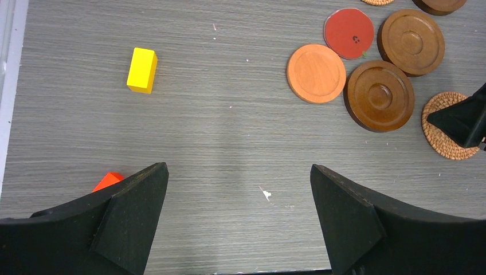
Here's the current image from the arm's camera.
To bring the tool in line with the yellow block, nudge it left.
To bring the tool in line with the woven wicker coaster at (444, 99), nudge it right.
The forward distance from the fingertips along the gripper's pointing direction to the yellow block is eight inches.
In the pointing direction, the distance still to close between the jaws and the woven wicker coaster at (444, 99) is eight inches.
